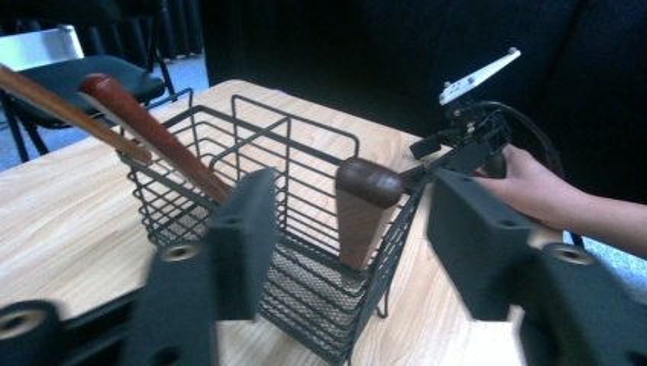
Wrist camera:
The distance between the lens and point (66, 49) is 152.5cm.
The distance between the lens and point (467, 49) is 110.2cm.
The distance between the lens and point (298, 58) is 147.8cm.
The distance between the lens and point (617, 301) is 5.5cm.
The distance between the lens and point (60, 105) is 18.4cm.
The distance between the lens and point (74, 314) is 26.0cm.
